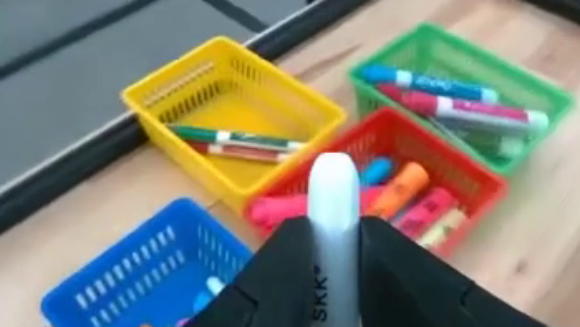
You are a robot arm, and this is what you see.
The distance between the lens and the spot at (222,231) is 0.347 meters.
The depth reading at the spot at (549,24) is 0.592 meters.
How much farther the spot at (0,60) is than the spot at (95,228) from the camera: 1.507 meters.
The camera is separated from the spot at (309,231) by 0.098 meters.
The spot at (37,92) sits 1.806 meters from the camera.
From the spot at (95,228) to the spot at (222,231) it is 0.130 meters.
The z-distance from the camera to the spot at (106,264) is 0.337 meters.
